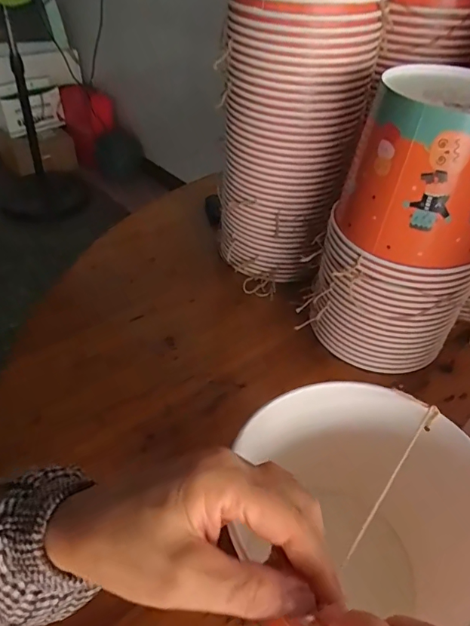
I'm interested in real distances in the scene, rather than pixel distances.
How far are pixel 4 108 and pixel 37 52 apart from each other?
31.2cm

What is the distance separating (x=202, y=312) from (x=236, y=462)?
39.4 centimetres

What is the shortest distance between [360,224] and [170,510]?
1.092ft

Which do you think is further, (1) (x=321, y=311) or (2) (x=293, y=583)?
(1) (x=321, y=311)

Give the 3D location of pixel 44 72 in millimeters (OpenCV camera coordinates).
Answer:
(-912, -1150, 2323)

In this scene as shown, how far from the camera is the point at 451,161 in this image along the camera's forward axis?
370mm

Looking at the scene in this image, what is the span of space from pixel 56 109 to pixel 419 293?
8.063 ft

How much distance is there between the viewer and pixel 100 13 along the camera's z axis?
214.8cm

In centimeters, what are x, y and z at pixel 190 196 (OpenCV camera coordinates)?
(-7.4, -19.4, 78.7)

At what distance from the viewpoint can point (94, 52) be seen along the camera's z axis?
2284 mm

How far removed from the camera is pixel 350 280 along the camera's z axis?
1.510ft

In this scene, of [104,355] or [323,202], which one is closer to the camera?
[104,355]

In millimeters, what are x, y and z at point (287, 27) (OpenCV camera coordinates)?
(52, -274, 461)

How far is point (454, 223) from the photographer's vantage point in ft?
1.31

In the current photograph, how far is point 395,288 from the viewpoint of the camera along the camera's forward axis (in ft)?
1.48

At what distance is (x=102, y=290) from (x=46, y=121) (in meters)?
2.22

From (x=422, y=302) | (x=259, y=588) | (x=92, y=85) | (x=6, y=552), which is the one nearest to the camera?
(x=259, y=588)

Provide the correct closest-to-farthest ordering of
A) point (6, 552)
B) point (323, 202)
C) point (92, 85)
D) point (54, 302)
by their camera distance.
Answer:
point (6, 552), point (323, 202), point (54, 302), point (92, 85)

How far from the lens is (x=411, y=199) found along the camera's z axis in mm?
396

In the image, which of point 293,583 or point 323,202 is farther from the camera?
point 323,202

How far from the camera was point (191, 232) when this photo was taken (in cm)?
70.5

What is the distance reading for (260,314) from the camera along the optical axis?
57.8 cm

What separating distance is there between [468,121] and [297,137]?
0.20 m
